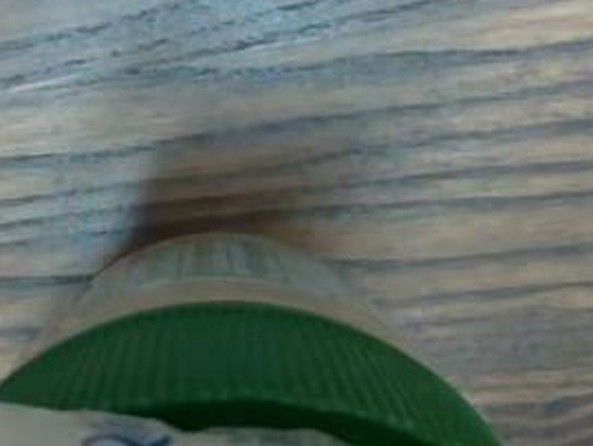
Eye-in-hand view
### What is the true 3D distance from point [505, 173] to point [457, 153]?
0.4 inches.

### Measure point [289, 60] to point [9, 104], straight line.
2.0 inches.

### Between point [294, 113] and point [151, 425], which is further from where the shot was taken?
Point [294, 113].

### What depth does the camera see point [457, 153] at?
5.3 inches.

